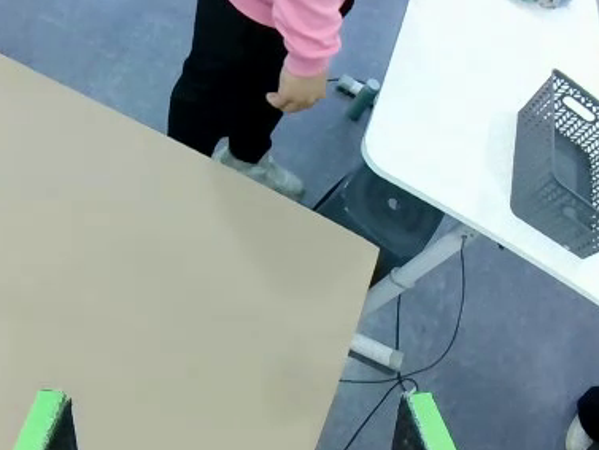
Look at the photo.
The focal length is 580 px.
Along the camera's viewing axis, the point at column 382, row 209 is 145.0 cm out.
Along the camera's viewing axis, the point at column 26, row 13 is 186.2 cm out.
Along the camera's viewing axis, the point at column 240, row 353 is 69.0 cm out.
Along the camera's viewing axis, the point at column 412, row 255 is 144.2 cm out.
